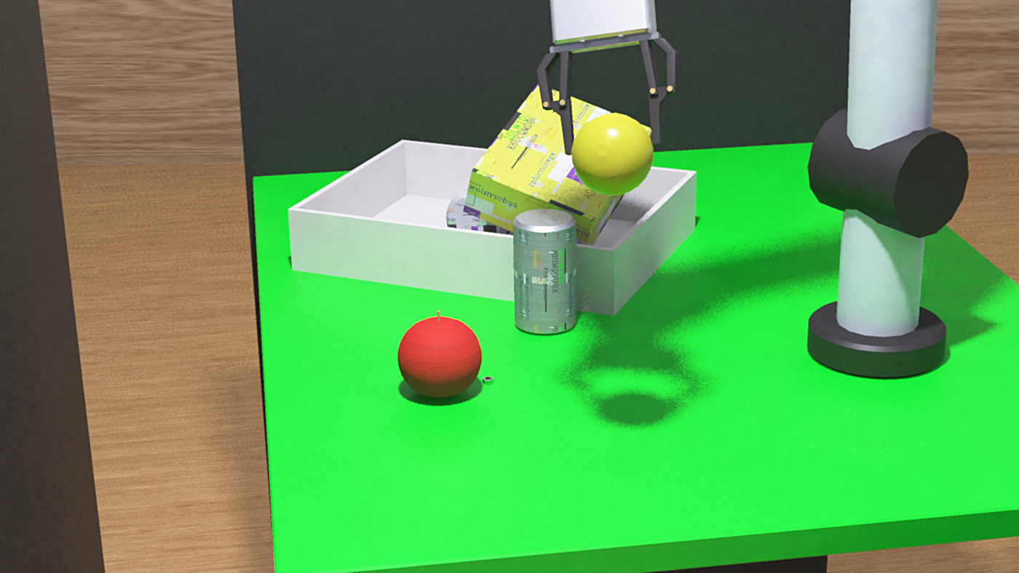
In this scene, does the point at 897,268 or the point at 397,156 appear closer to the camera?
the point at 897,268

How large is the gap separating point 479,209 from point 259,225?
37.9 cm

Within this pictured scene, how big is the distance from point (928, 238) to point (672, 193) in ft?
1.071

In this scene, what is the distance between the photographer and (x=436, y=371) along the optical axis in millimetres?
1626

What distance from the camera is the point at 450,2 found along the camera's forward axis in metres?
2.298

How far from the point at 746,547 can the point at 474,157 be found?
896 millimetres

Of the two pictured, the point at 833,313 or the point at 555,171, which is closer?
the point at 833,313

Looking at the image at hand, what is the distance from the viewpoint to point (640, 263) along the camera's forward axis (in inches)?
75.65

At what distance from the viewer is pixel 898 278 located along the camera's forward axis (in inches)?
66.24

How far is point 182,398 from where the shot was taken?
3.786m

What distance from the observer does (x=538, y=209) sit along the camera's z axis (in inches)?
73.56

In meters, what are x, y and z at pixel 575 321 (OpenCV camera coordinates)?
(0.070, 0.038, 1.826)

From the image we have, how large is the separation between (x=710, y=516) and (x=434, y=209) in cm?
84.9

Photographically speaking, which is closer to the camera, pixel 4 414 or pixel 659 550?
pixel 659 550

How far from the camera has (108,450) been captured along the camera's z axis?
3555 mm

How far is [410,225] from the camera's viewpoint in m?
1.919

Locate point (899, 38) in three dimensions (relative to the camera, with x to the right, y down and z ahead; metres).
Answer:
(0.363, -0.232, 1.590)
